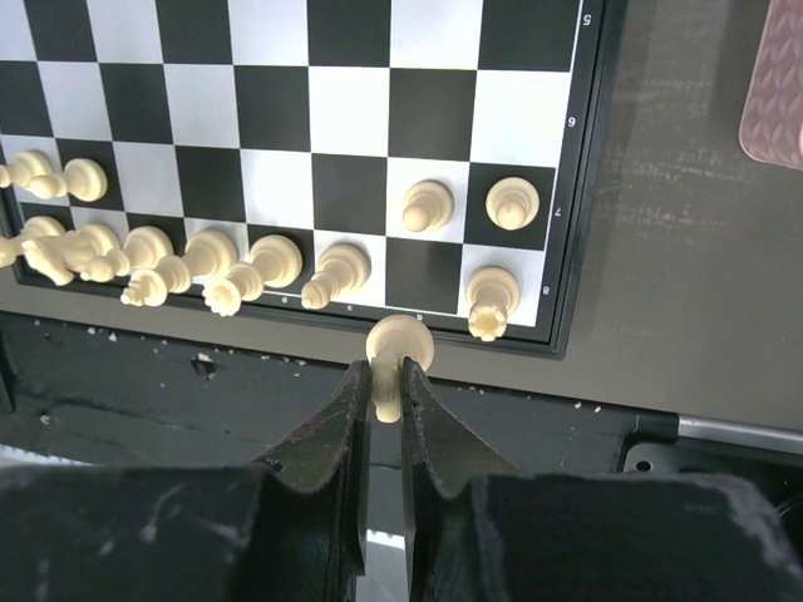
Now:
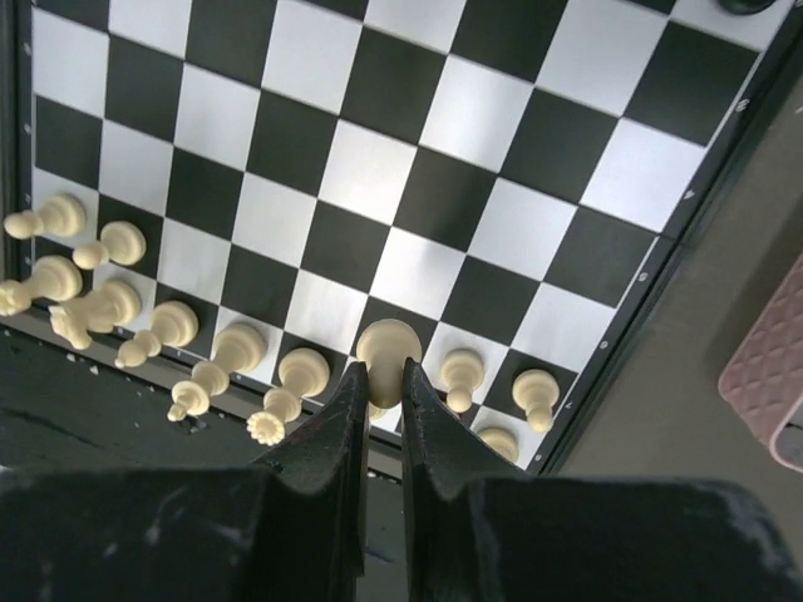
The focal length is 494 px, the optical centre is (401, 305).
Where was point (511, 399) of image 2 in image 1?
[492, 226]
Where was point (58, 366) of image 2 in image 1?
[84, 344]
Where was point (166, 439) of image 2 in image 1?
[190, 393]
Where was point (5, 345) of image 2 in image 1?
[38, 335]
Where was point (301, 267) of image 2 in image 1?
[242, 147]
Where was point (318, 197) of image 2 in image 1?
[233, 64]
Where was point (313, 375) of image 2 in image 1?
[281, 258]
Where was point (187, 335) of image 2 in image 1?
[160, 253]
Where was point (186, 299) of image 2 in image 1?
[155, 221]
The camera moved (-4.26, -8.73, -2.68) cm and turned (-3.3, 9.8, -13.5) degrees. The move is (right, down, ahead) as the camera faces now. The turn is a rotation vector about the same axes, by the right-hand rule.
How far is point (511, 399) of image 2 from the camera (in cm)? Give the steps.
In image 1: (492, 226)
Lens distortion: small
Without the rotation = (492, 226) rotated by (3.3, -9.8, 13.5) degrees = (427, 212)
Parallax in y = 212 − 399 = -187 px
Pixels from centre = 212 − 305 = -93 px
Depth = (focal length × move down − pixels from centre × move ahead) ÷ parallax = (494 × (-8.73) − (-93) × (-2.68)) ÷ (-187) = (-4312.62 − 249.24) ÷ (-187) = -4561.86 ÷ (-187) = 24.4 cm
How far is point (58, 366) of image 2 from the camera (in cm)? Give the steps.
In image 1: (84, 344)
Lens distortion: small
Without the rotation = (84, 344) rotated by (3.3, -9.8, 13.5) degrees = (-48, 223)
Parallax in y = 223 − 366 = -143 px
Pixels from centre = 223 − 305 = -82 px
Depth = (focal length × move down − pixels from centre × move ahead) ÷ parallax = (494 × (-8.73) − (-82) × (-2.68)) ÷ (-143) = (-4312.62 − 219.76) ÷ (-143) = -4532.38 ÷ (-143) = 31.7 cm
